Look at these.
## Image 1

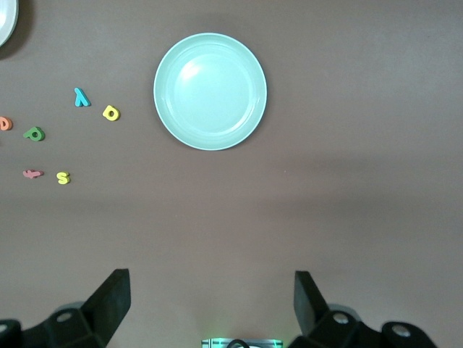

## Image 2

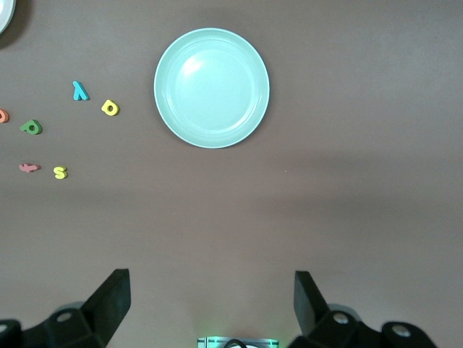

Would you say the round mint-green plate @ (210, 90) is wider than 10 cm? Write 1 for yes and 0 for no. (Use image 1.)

1

